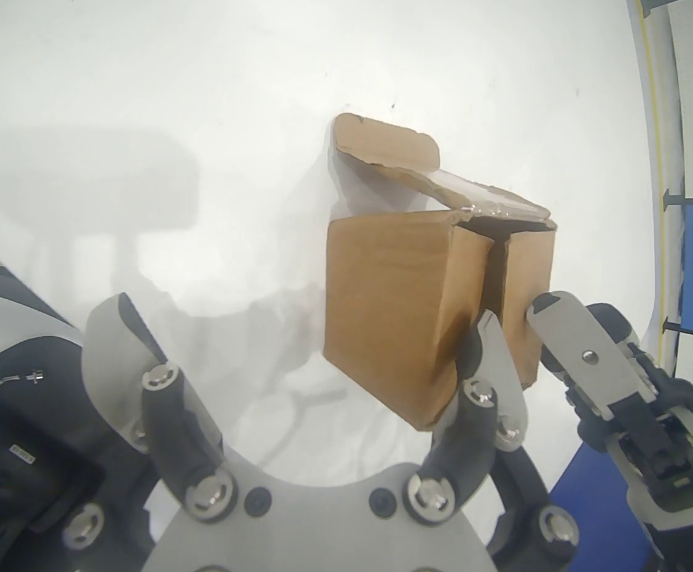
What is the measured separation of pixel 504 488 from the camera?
0.08 metres

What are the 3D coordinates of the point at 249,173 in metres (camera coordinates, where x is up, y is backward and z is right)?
(0.054, -0.139, -0.046)

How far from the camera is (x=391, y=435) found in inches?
8.69

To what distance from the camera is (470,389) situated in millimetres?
85

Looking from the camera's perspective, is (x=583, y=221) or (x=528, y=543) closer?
(x=528, y=543)

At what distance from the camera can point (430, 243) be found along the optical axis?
0.356 feet

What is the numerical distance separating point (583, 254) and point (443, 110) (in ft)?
0.86

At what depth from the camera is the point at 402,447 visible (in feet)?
0.76

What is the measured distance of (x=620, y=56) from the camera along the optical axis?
32.6 centimetres

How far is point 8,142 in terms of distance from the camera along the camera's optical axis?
91 mm

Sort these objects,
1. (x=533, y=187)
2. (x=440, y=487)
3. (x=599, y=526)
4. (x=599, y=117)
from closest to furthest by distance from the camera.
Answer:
(x=440, y=487) < (x=533, y=187) < (x=599, y=117) < (x=599, y=526)

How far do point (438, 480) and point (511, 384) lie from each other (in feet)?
0.15

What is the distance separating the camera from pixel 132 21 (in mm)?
106

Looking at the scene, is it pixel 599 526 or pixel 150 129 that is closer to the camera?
pixel 150 129

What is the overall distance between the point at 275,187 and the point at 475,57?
0.579 feet

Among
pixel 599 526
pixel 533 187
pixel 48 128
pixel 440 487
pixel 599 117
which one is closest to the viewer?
pixel 440 487

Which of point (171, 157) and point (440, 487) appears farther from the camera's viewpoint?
point (171, 157)

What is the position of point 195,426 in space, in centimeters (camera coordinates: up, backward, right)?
(-3.7, -7.2, -4.0)

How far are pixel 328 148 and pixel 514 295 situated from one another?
0.379ft

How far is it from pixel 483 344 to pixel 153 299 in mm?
136

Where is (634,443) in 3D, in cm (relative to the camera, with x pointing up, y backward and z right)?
(-6.3, -11.3, 11.6)

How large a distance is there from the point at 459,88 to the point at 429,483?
233 millimetres

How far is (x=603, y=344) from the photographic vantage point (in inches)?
4.68
